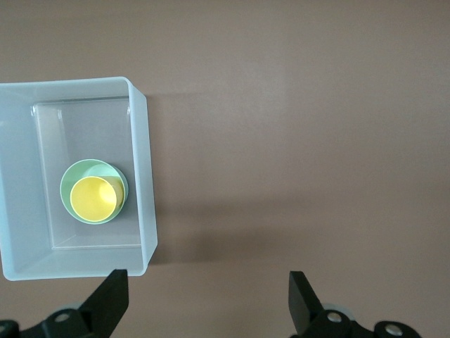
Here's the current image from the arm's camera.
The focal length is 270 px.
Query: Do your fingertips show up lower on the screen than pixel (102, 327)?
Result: No.
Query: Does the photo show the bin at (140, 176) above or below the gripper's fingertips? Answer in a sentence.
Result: The bin at (140, 176) appears above the gripper's fingertips in the photo.
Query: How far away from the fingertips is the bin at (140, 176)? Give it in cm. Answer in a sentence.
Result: Distance from the claw tips to the bin at (140, 176) is estimated at 31.7 centimeters.
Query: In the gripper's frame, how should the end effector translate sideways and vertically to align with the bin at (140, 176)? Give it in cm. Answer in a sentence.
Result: The alignment correction needed for the bin at (140, 176) in the end effector's frame is 13.2 centimeters left and 3.0 centimeters up.
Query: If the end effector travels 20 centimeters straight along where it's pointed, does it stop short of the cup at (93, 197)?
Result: Yes
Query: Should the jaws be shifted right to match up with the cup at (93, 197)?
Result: No
